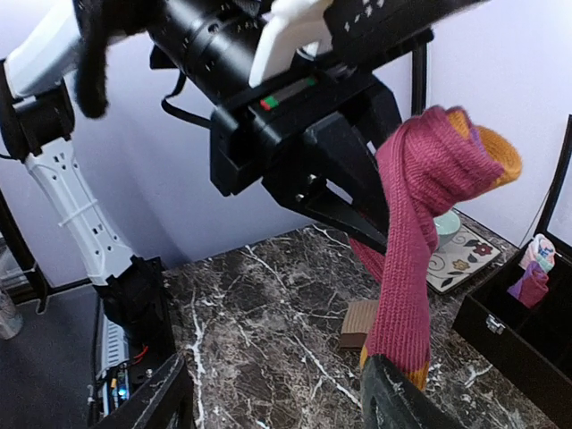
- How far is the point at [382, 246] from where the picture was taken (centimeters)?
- 13.9 cm.
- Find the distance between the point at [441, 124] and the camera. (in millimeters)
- 94 mm.
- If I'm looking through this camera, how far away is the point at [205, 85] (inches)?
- 5.7 in.
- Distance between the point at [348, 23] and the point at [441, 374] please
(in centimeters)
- 44.0 cm.
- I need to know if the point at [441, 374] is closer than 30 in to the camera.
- Yes.
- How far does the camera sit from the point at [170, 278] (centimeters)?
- 58.2 cm.
